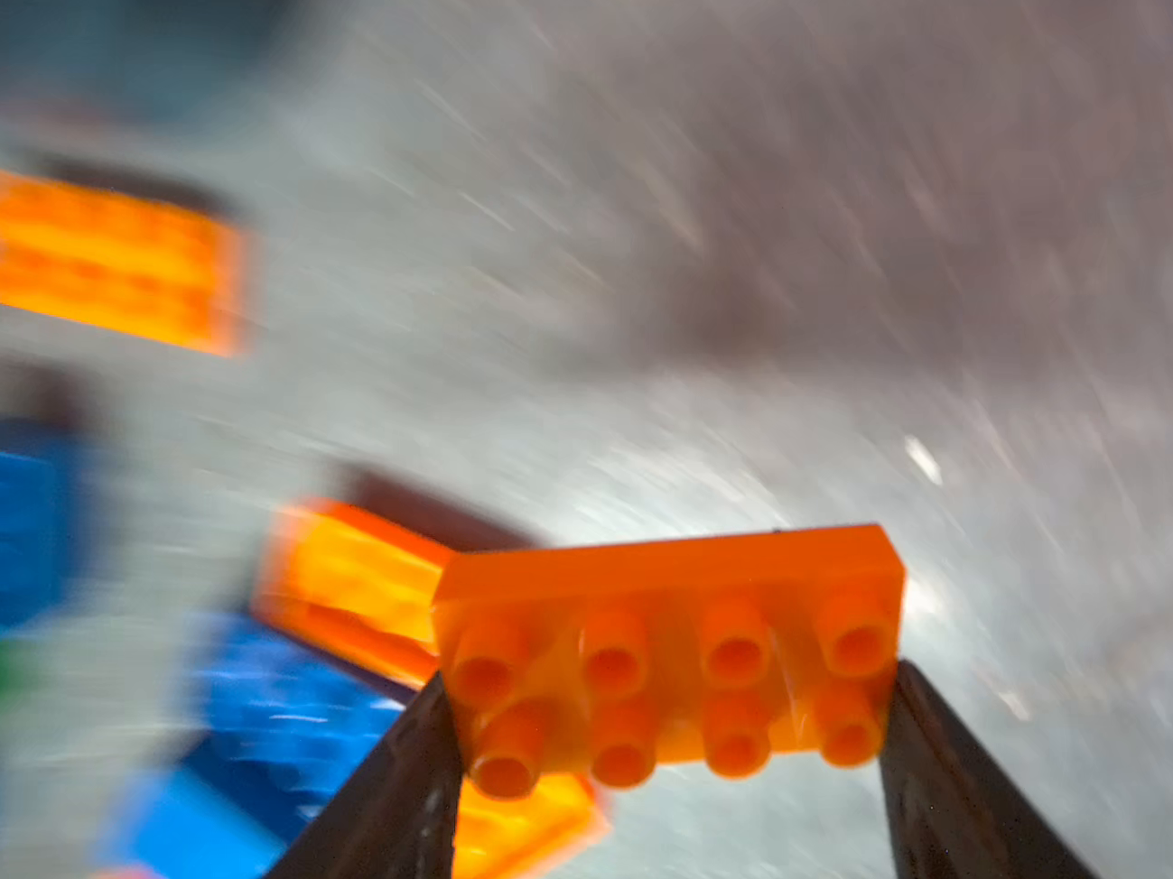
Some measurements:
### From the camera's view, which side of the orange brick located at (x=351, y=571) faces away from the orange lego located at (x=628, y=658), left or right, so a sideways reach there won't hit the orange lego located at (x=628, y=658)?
left

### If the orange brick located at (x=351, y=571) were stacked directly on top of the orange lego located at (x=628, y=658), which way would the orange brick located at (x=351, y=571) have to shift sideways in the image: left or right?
right

